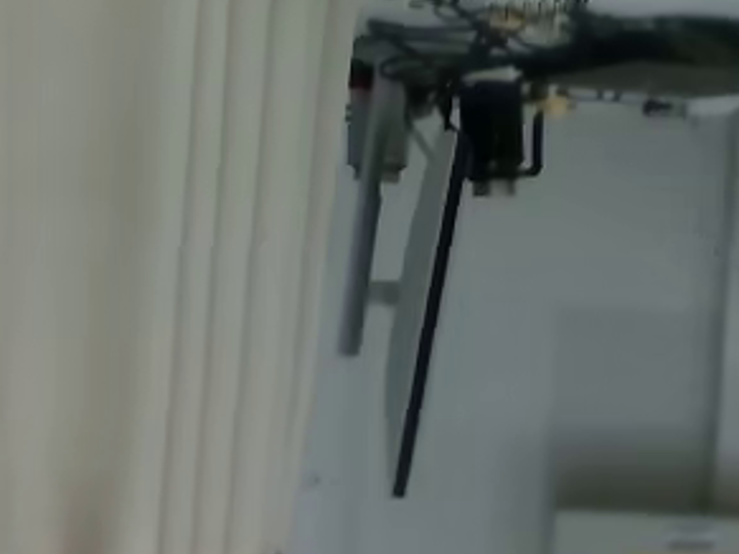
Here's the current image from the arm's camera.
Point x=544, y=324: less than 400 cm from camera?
Yep
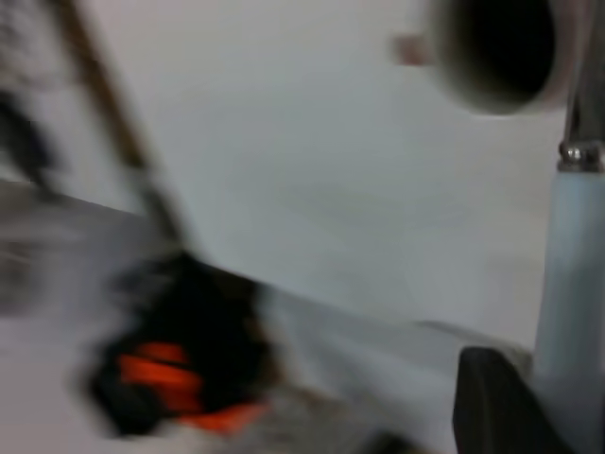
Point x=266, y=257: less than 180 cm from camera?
Yep
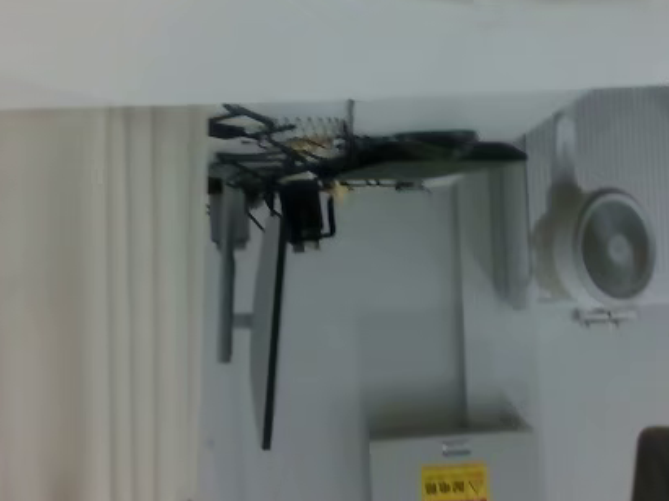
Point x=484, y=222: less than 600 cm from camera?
Yep
